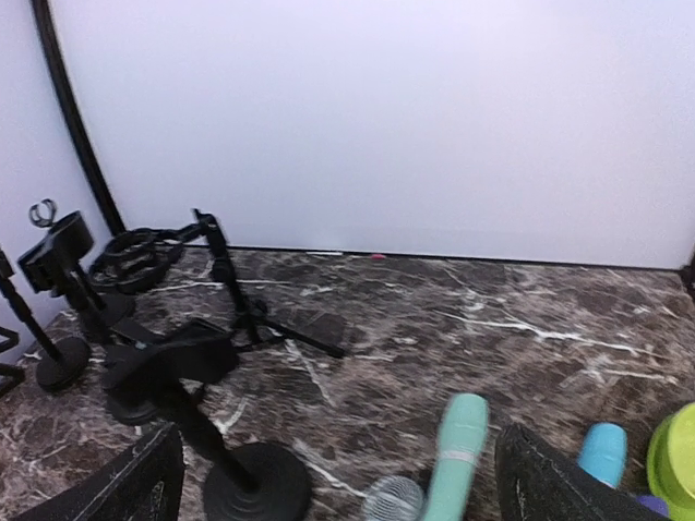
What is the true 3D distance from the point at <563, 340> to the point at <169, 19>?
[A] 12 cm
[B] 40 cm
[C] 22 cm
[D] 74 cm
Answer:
[D] 74 cm
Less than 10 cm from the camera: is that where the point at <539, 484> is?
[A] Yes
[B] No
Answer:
[A] Yes
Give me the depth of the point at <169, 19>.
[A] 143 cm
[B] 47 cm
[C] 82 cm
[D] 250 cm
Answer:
[B] 47 cm
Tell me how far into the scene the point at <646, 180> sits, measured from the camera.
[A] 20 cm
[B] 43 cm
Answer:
[B] 43 cm
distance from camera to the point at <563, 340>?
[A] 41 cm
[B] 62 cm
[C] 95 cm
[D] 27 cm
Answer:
[A] 41 cm
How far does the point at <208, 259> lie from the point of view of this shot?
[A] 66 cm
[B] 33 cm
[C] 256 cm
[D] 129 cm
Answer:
[A] 66 cm
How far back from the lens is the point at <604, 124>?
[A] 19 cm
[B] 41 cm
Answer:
[B] 41 cm
